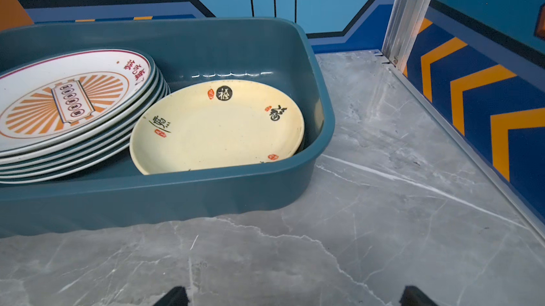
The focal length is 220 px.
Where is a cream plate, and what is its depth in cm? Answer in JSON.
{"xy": [219, 124], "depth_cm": 22.9}
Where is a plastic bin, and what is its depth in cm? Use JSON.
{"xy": [208, 49], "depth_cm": 29.3}
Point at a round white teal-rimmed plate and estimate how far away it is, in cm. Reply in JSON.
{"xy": [54, 98], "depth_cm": 23.0}
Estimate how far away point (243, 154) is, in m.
0.205
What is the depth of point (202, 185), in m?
0.127
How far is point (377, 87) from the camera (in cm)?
32.0
